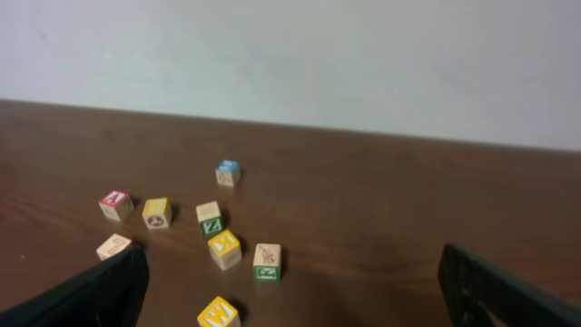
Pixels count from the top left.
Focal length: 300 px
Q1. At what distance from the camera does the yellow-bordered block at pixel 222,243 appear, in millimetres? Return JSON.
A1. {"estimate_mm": 360}

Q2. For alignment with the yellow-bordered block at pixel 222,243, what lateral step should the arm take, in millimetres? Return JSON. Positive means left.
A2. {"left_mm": 81}

